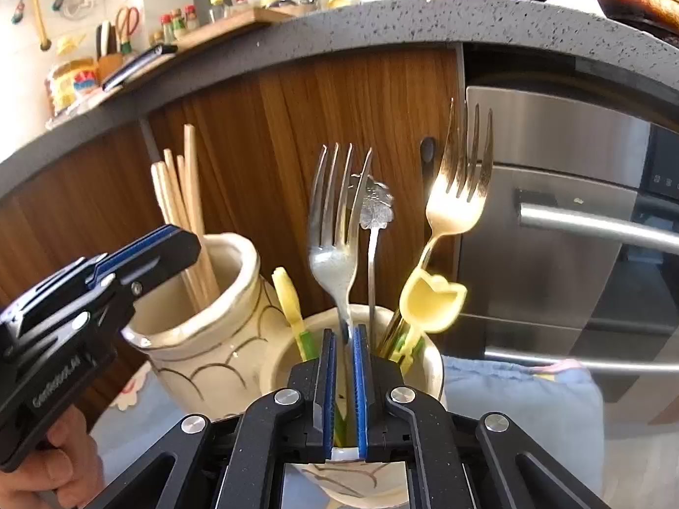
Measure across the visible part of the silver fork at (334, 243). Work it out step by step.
True size ~ 2.3 cm
Opposite edges: (307, 241), (357, 246)
Size in pixels = sqrt((357 - 307)**2 + (246 - 241)**2) = 50 px
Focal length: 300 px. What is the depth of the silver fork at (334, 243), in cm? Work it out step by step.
Depth = focal length * true size / size in pixels = 300 * 2.3 / 50 = 13.8 cm
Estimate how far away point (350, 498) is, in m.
0.145
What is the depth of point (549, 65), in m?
0.197
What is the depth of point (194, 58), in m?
0.262
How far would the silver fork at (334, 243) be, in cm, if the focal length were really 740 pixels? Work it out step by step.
Depth = focal length * true size / size in pixels = 740 * 2.3 / 50 = 34.0 cm
